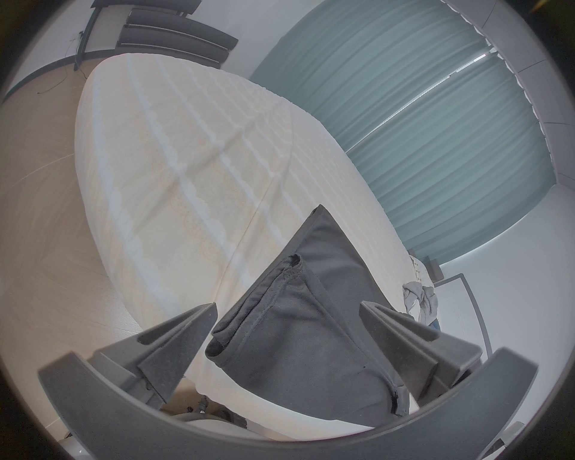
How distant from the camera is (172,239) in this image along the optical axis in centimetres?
12.1

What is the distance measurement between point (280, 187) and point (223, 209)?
0.391ft

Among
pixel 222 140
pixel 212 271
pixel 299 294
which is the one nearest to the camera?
pixel 212 271

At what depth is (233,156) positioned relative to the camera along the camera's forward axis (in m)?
0.219

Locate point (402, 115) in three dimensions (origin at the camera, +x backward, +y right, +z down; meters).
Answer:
(-1.032, 1.084, -1.072)

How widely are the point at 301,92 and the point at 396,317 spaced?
2.059m

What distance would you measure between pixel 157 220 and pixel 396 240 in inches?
50.48

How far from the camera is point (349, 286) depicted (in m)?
0.263

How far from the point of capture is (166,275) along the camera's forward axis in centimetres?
10.7

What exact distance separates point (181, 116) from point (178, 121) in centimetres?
1.7

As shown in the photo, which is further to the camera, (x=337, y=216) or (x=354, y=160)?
(x=354, y=160)

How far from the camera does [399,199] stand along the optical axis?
1372 millimetres

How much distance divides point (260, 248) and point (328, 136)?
3.767 ft

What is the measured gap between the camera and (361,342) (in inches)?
8.33

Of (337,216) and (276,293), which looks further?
(337,216)

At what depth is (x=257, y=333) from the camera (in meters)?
0.127

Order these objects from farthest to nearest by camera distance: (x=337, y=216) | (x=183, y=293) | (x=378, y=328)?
(x=337, y=216) > (x=183, y=293) > (x=378, y=328)

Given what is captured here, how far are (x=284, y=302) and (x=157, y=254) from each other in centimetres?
13.4

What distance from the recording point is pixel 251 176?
0.227 m

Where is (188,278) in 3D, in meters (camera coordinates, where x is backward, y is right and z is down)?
(-0.117, -0.084, 0.041)

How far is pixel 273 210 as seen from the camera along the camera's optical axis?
0.226 meters

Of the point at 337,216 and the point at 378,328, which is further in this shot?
the point at 337,216

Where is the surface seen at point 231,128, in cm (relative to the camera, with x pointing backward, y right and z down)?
(-24.4, -10.1, -18.5)
